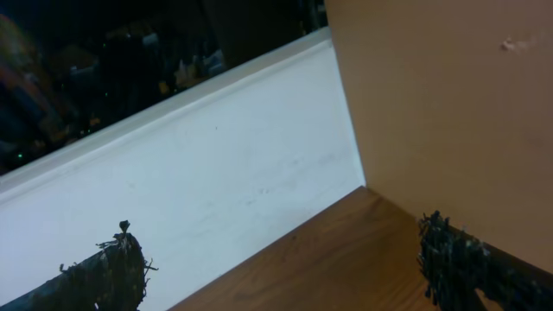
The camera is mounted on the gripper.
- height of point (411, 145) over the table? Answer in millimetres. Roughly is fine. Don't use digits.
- one hundred eighty-two millimetres
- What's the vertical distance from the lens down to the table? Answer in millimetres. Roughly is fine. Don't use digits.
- four hundred eighty-three millimetres
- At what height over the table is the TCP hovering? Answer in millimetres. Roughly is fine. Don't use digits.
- four hundred eight millimetres
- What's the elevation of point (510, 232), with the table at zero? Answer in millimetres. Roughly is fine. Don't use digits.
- ninety-six millimetres
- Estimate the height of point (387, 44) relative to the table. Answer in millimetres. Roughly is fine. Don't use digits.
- three hundred fifty-five millimetres
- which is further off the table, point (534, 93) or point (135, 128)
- point (135, 128)
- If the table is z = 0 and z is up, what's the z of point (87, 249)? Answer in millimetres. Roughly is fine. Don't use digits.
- two hundred twenty-six millimetres
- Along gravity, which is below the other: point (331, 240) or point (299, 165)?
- point (331, 240)
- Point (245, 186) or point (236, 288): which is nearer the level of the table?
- point (236, 288)
